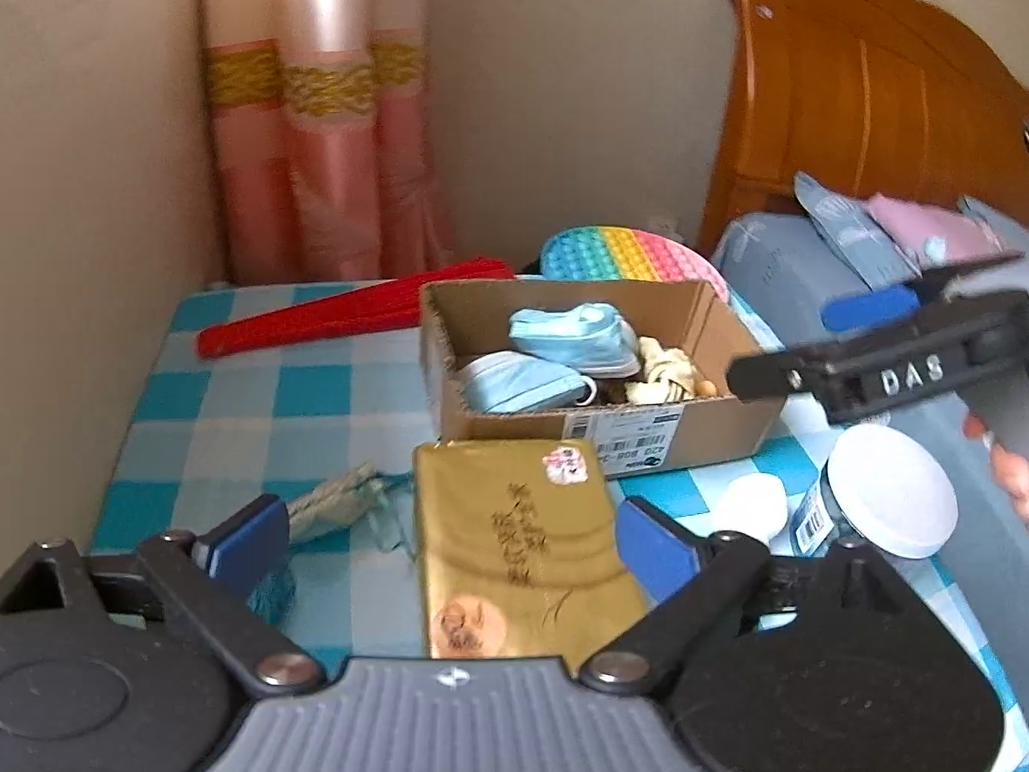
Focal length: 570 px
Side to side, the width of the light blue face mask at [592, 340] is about 40 mm.
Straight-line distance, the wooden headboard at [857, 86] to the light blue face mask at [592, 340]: 1178 mm.
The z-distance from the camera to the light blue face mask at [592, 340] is 343 mm.
